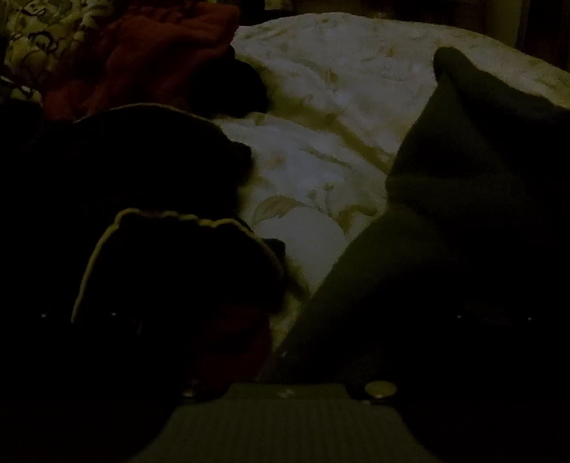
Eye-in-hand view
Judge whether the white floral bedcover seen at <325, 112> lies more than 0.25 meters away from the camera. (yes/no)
Yes.
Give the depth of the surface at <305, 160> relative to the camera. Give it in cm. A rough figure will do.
28
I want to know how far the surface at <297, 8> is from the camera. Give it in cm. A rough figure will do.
149
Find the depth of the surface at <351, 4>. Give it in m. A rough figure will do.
1.40
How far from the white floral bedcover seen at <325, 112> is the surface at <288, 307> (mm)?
267
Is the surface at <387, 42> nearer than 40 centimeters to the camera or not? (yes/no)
No.
